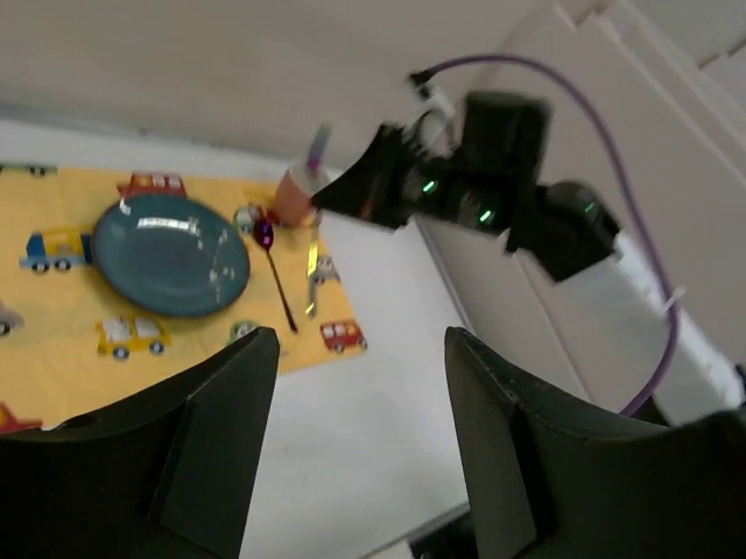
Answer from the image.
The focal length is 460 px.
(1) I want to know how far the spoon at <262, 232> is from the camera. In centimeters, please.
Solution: about 77.8 centimeters
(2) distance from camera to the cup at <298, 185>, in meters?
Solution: about 0.749 meters
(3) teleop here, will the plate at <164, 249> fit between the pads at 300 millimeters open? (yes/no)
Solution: yes
